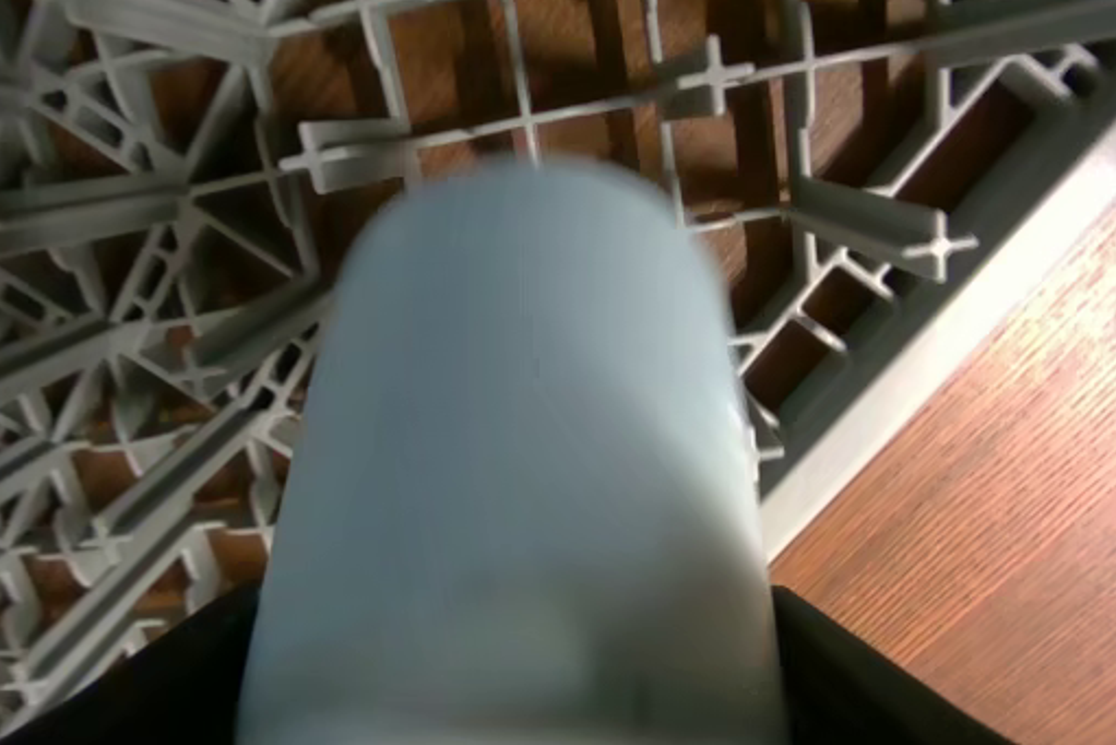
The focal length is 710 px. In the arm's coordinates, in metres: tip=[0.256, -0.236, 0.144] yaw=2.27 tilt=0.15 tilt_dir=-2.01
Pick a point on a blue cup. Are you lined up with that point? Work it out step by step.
Blue cup: pixel (507, 448)
Going straight down, the gripper lands at: (542, 337)
Offset right in the picture ≈ 0.000 m
Offset up in the picture ≈ 0.028 m, after correcting for the viewing angle (in raw pixels, the point is below the landing spot)
Picture right, in the arm's axes = (cos(yaw), sin(yaw)) = (cos(2.27), sin(2.27)) = (-0.644, 0.765)
Picture up, in the arm's axes = (-sin(yaw), cos(yaw)) = (-0.765, -0.644)
Move = offset right × picture right + offset up × picture up = 0.000 × (-0.644, 0.765) + 0.028 × (-0.765, -0.644) = (-0.021, -0.018) m
New position = tip + move = (0.256, -0.236) + (-0.021, -0.018) = (0.235, -0.254) m
Length of the move = √((-0.021)² + (-0.018)²) = 0.028 m
Lined up (within 0.02 m)? 0.028 ≥ 0.02, so no
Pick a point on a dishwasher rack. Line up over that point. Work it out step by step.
Dishwasher rack: pixel (79, 228)
Going straight down, the gripper lands at: (542, 337)
Offset right in the picture ≈ -0.147 m
Offset up in the picture ≈ 0.035 m
Picture right, in the arm's axes = (cos(yaw), sin(yaw)) = (cos(2.27), sin(2.27)) = (-0.644, 0.765)
Picture up, in the arm's axes = (-sin(yaw), cos(yaw)) = (-0.765, -0.644)
Move = offset right × picture right + offset up × picture up = -0.147 × (-0.644, 0.765) + 0.035 × (-0.765, -0.644) = (0.068, -0.135) m
New position = tip + move = (0.256, -0.236) + (0.068, -0.135) = (0.324, -0.371) m
Length of the move = √(0.068² + (-0.135)²) = 0.151 m
Lined up before moving (within 0.02 m)? 0.151 ≥ 0.02, so no
